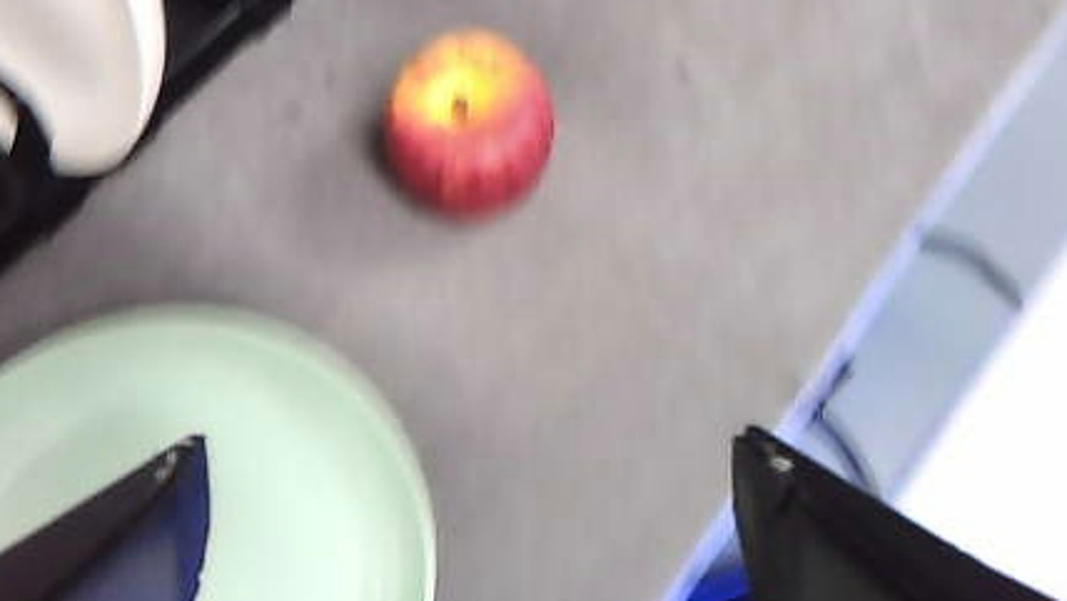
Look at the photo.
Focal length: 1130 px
How wide must the gripper open to fit around the apple? (in centimetres) Return JSON. Answer: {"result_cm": 6.9}
how far away is the apple from the camera in this shot
(in centimetres) Return JSON. Answer: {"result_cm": 44.8}
